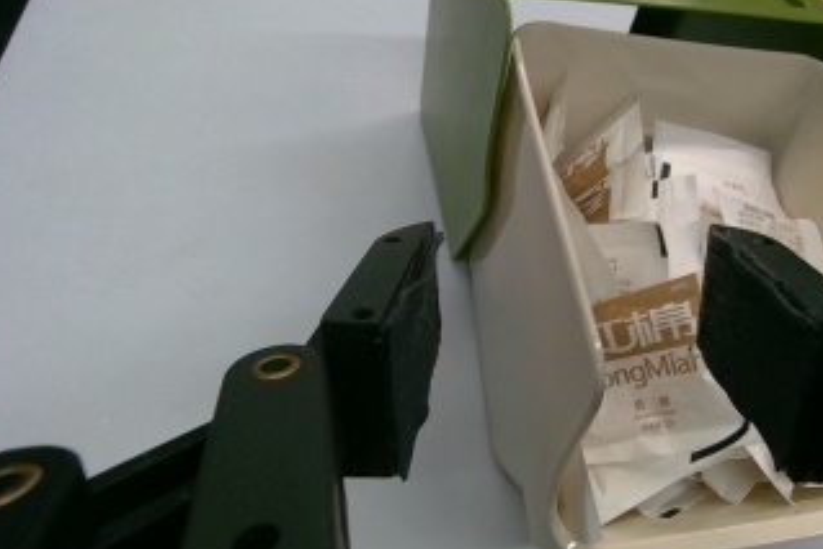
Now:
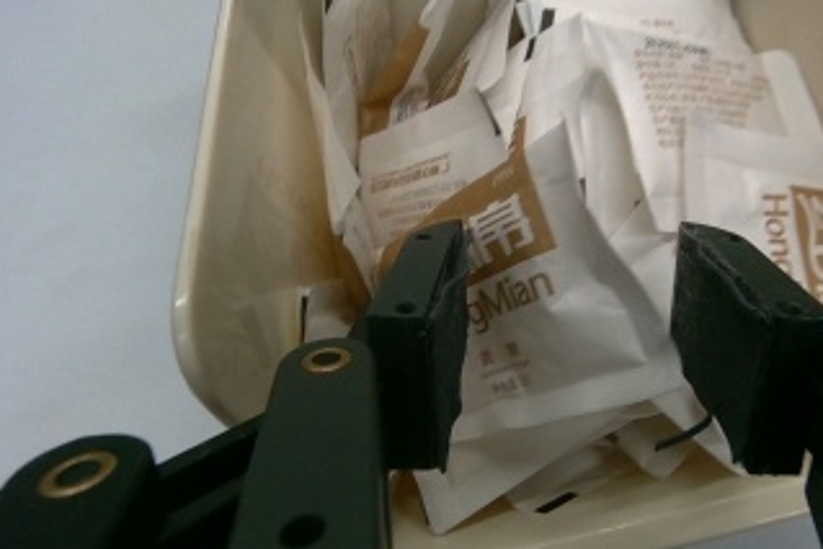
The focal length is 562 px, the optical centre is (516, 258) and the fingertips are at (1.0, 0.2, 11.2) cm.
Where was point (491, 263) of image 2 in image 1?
[660, 342]
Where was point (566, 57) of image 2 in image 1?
[685, 203]
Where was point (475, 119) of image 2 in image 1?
[644, 241]
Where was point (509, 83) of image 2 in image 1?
[648, 214]
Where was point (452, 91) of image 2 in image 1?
[600, 211]
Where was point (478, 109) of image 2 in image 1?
[649, 235]
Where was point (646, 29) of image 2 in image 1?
[728, 190]
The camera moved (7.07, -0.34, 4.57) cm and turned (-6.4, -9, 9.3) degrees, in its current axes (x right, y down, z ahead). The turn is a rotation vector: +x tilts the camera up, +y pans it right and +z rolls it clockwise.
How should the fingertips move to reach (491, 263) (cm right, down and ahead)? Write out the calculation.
Same point in image 1: (660, 342)
Lens distortion: small
Without the rotation = (660, 342) rotated by (6.4, 9, -9.3) degrees = (764, 249)
Disparity in x = 764 - 491 = 273 px
Pixels from centre = 764 - 516 = 248 px
Depth = (focal length · move right - pixels from centre · move ahead) / disparity = (562 · 7.07 - 248 · 4.57) / 273 = (3973.34 - 1133.36) / 273 = 2839.98 / 273 = 10.4 cm
Right of the camera = (x - centre x) · depth / focal length = (491 - 516) · 10.4 / 562 = -0.5 cm
Down from the camera = (y - centre y) · depth / focal length = (263 - 258) · 10.4 / 562 = 0.1 cm
From the fingertips = (right, down, depth) - fingertips = (-0.5, 0.1, 10.4) - (1.0, 0.2, 11.2) = (-1.5, -0.1, -0.8) cm
Between the fingers? yes
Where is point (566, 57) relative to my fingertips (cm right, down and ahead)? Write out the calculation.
Same point in image 1: (685, 203)
Lens distortion: small
Without the rotation = (685, 203) rotated by (6.4, 9, -9.3) degrees = (774, 97)
Disparity in x = 774 - 566 = 208 px
Pixels from centre = 774 - 516 = 258 px
Depth = (focal length · move right - pixels from centre · move ahead) / disparity = (562 · 7.07 - 258 · 4.57) / 208 = (3973.34 - 1179.06) / 208 = 2794.28 / 208 = 13.4 cm
Right of the camera = (x - centre x) · depth / focal length = (566 - 516) · 13.4 / 562 = 1.2 cm
Down from the camera = (y - centre y) · depth / focal length = (57 - 258) · 13.4 / 562 = -4.8 cm
From the fingertips = (right, down, depth) - fingertips = (1.2, -4.8, 13.4) - (1.0, 0.2, 11.2) = (0.2, -5.0, 2.2) cm
Between the fingers? no
